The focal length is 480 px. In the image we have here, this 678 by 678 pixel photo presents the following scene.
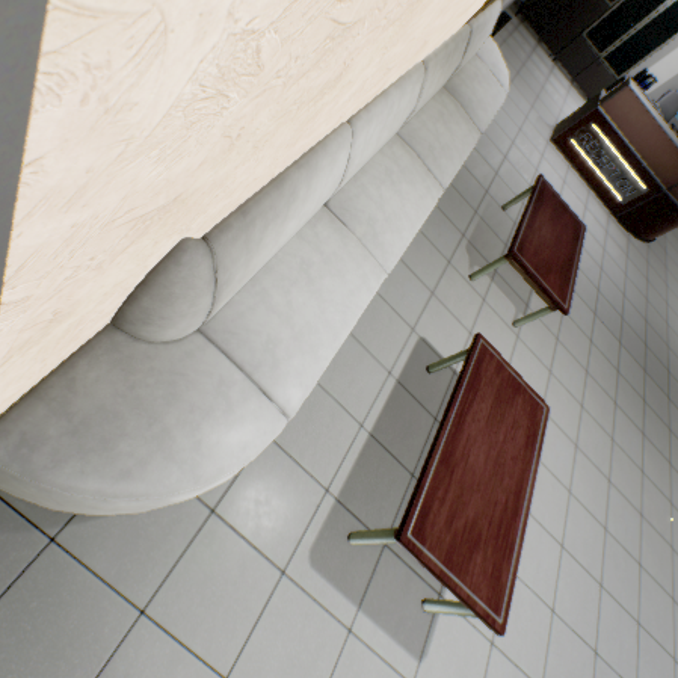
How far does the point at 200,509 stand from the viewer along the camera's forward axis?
246 centimetres

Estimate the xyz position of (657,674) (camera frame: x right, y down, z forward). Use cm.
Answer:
(252, 263, 413)

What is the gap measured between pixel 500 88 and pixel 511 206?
1298 millimetres

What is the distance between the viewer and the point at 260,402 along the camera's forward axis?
84.8 inches

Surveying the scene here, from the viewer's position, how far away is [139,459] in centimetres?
177

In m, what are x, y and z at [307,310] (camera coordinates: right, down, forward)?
(-0.16, -0.15, 2.45)

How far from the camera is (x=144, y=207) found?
1159mm

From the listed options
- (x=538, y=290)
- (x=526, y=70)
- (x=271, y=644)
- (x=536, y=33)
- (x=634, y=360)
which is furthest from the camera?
(x=536, y=33)

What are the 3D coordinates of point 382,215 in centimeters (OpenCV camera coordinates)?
(28, -82, 311)

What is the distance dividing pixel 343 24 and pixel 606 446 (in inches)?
193

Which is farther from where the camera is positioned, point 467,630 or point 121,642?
point 467,630

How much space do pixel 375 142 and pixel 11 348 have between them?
2338 millimetres

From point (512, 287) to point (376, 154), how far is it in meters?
2.38

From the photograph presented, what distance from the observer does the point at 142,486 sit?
1.77 m

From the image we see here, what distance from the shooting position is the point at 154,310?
176 cm

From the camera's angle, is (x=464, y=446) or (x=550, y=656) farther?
(x=550, y=656)

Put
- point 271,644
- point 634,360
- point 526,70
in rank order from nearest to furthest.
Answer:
point 271,644, point 634,360, point 526,70

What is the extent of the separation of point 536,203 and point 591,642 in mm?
3732

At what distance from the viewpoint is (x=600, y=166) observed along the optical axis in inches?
280

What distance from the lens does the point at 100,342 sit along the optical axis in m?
1.83

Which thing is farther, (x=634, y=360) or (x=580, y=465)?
(x=634, y=360)

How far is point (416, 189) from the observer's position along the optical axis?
11.3ft

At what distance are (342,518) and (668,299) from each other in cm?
707
